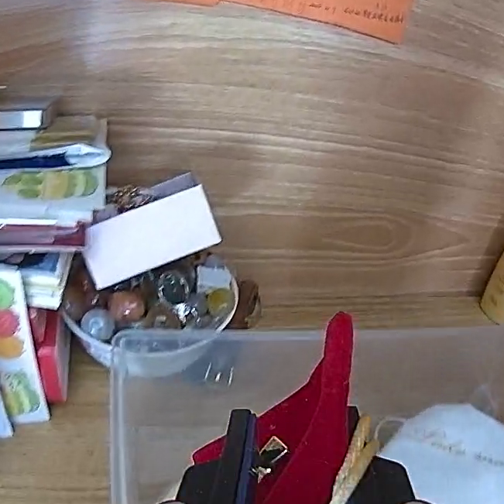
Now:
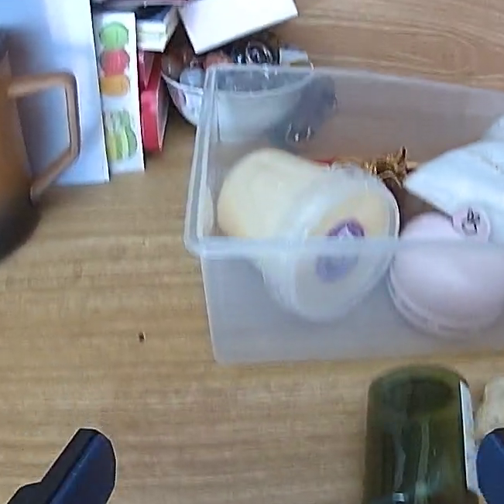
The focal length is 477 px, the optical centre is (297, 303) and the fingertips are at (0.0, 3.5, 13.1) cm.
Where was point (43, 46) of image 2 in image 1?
out of view
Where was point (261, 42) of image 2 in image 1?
[176, 269]
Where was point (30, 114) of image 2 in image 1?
out of view
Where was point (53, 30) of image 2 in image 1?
out of view
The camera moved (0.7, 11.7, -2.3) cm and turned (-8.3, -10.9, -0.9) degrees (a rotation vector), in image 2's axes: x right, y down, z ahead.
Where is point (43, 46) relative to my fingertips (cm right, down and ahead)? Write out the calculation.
Same point in image 1: out of view, so can't triangulate
Depth: about 20.7 cm
Right of the camera: about -13.9 cm
Down from the camera: about -14.2 cm
From the fingertips = (right, down, depth) - fingertips = (-13.9, -14.2, 20.7) - (0.0, 3.5, 13.1) = (-13.9, -17.7, 7.6) cm
Would the fingertips close on that exact spot? no
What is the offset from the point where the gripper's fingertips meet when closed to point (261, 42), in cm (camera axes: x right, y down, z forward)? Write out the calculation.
Same point in image 1: (176, 269)
Lens distortion: too large to triangulate
Depth: about 29.0 cm
Right of the camera: about -2.5 cm
Down from the camera: about -17.9 cm
From the fingertips = (right, down, depth) - fingertips = (-2.5, -17.9, 29.0) - (0.0, 3.5, 13.1) = (-2.5, -21.4, 15.9) cm
Would the fingertips close on that exact spot? no
